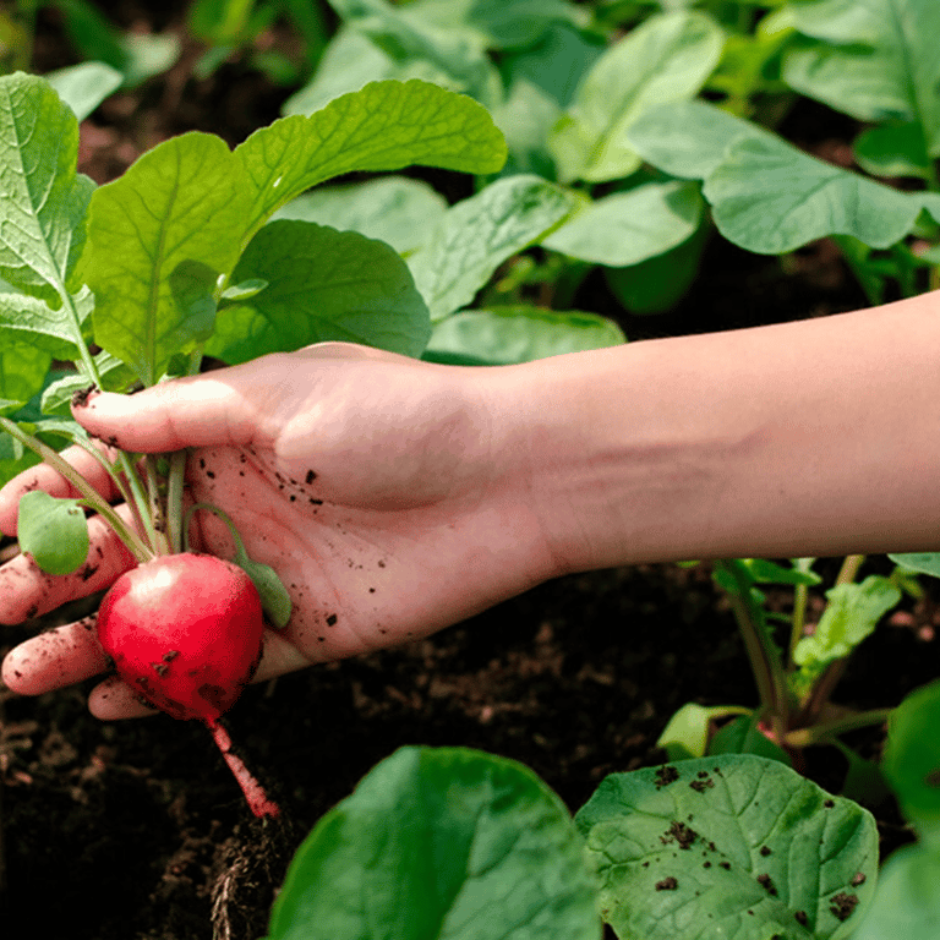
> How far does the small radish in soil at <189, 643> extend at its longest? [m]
about 0.078 m
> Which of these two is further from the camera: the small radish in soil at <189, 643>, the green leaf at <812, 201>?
the green leaf
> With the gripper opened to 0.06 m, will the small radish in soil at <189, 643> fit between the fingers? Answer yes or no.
yes
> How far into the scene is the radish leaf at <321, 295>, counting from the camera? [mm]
about 484 mm
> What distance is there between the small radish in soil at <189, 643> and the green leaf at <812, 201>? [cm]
about 25.2 cm
